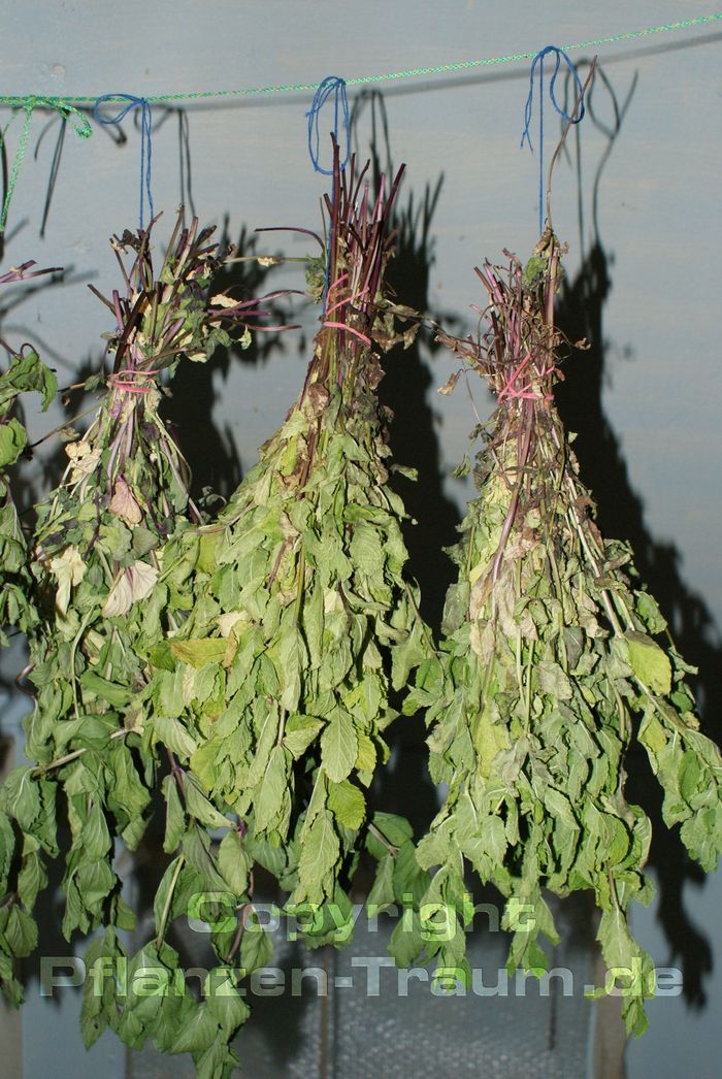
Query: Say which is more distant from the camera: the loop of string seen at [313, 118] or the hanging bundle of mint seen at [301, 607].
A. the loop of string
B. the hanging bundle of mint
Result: A. the loop of string
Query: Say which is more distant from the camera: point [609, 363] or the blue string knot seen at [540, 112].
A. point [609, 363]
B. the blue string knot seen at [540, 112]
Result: A. point [609, 363]
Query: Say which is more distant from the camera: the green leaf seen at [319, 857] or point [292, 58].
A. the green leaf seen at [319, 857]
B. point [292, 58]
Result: B. point [292, 58]
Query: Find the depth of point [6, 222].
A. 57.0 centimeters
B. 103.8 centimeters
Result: B. 103.8 centimeters
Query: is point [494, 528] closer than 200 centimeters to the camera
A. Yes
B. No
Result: A. Yes
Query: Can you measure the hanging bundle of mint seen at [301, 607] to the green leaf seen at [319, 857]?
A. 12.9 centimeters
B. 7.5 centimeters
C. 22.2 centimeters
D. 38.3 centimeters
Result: A. 12.9 centimeters
